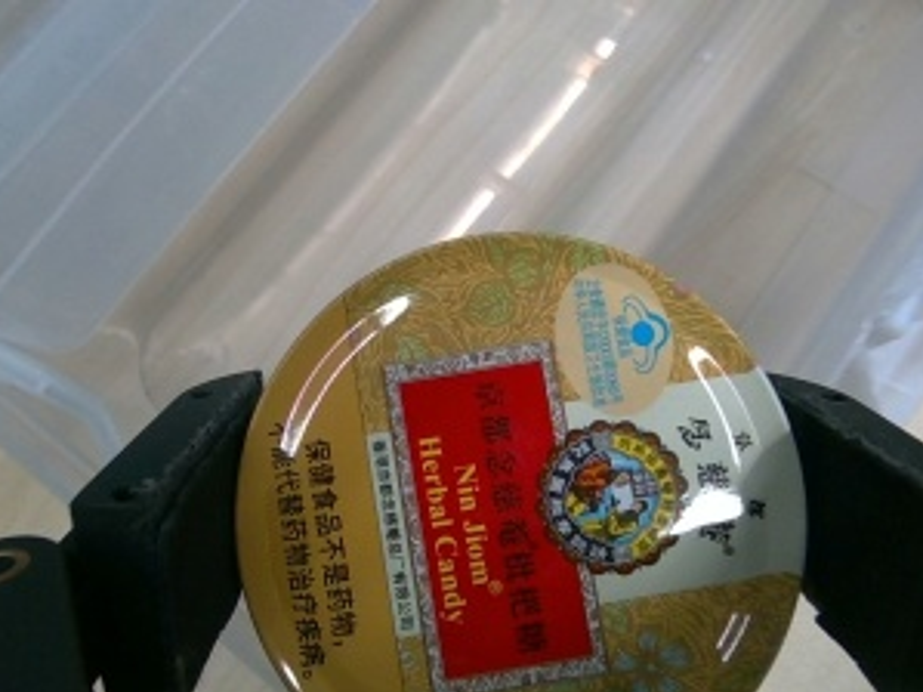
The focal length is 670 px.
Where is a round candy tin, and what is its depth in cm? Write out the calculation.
Pixel: (523, 520)
Edges: (242, 486), (801, 486)
Apparent span = 801 − 242 = 559 px
True span ≈ 6.6 cm
Distance from the camera = focal length × true span ÷ apparent span = 670 × 6.6 ÷ 559 = 7.9 cm
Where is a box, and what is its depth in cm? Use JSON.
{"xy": [112, 177], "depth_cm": 26.7}
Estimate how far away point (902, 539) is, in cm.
7.0
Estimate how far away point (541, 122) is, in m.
0.260
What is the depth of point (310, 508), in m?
0.077
